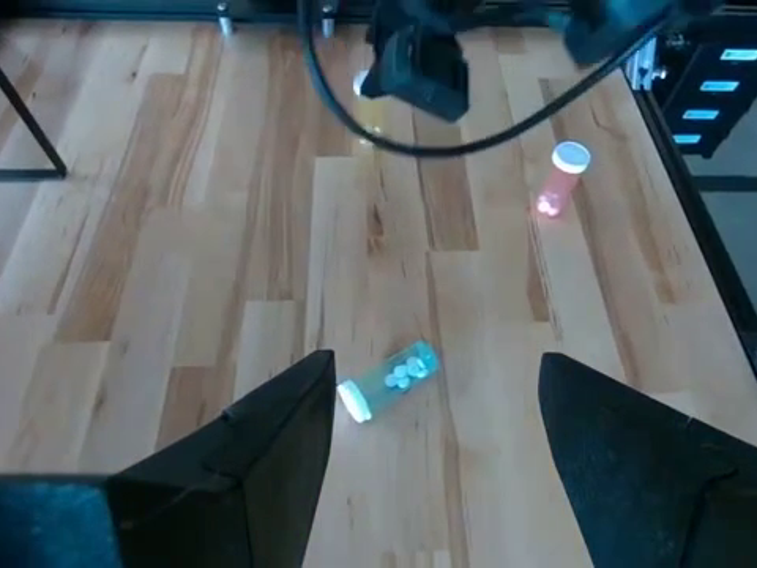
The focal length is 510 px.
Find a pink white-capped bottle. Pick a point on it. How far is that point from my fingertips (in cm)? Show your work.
Where the fingertips would meet: at (448, 377), depth ≈ 11.0 cm
Pink white-capped bottle: at (571, 156), depth ≈ 37.7 cm
Ahead = object depth − fingertip depth = 37.7 − 11.0 = 26.7 cm
Right of the fingertips ≈ 11.6 cm
Down from the fingertips ≈ -11.6 cm
Straight-line distance = √(ahead² + right² + down²) = √(26.7² + 11.6² + (-11.6)²) = 31.3 cm
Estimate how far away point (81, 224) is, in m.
0.396
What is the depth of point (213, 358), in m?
0.346
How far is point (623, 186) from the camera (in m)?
0.447
